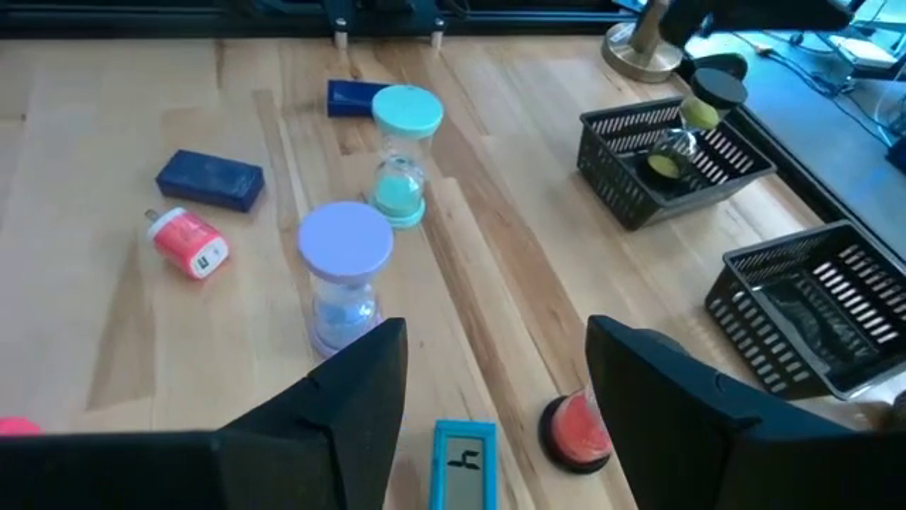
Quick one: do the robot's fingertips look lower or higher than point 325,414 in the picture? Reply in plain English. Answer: In the picture, the robot's fingertips appear higher than point 325,414.
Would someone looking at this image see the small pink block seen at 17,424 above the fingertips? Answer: Nope.
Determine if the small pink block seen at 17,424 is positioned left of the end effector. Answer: Yep
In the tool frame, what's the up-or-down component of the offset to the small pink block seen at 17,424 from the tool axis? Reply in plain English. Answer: Jog 0.096 m down.
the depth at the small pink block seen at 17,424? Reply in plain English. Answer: 0.216 m, roughly.
